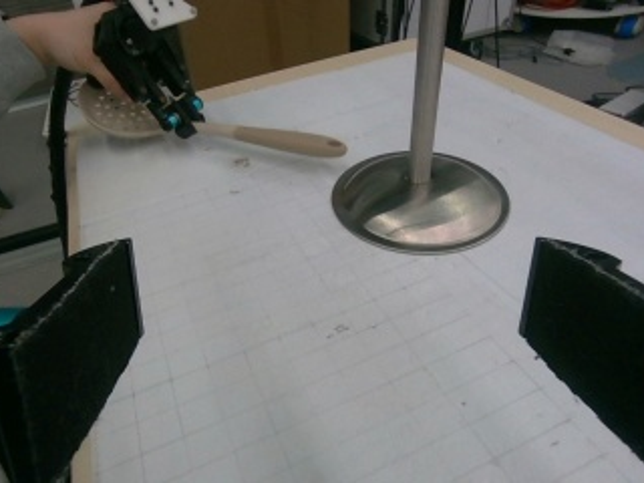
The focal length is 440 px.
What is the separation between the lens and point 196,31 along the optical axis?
1.678m

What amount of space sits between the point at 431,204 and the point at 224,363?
210 mm

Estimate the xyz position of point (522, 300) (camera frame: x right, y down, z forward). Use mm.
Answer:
(129, 39, 296)

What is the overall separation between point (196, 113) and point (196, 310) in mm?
255

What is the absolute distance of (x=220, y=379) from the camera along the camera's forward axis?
26.0cm

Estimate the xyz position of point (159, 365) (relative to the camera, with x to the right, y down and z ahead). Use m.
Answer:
(-0.103, 0.078, 0.269)

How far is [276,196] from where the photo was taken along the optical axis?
1.315ft

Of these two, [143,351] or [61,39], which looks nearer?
[143,351]

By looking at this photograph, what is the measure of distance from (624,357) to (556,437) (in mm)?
189

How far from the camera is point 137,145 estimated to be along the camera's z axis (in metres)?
0.495

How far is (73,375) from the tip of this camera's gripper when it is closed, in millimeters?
63

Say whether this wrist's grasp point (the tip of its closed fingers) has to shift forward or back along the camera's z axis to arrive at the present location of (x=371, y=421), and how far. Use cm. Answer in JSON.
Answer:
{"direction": "forward", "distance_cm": 12.5}

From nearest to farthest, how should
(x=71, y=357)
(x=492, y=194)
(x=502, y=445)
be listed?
1. (x=71, y=357)
2. (x=502, y=445)
3. (x=492, y=194)

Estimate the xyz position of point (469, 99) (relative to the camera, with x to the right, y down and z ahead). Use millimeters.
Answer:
(172, -167, 529)

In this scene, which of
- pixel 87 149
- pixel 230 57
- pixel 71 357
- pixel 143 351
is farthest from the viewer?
pixel 230 57

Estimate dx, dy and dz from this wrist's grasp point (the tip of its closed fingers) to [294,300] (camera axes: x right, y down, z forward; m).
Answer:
(-0.018, 0.035, 0.191)

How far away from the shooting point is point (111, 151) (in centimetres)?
49.1

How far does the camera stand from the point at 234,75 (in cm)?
184.8

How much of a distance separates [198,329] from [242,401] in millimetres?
65

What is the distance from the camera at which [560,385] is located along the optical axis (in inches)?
9.84

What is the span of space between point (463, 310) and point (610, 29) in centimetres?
327.8

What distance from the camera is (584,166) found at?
1.352ft

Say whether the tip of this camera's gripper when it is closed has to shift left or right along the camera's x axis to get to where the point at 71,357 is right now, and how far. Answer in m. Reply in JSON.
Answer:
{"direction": "left", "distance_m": 0.037}

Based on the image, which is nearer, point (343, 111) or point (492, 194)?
point (492, 194)

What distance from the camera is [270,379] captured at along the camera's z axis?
0.259 metres

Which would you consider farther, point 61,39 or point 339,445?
point 61,39

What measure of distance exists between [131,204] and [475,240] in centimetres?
30.7
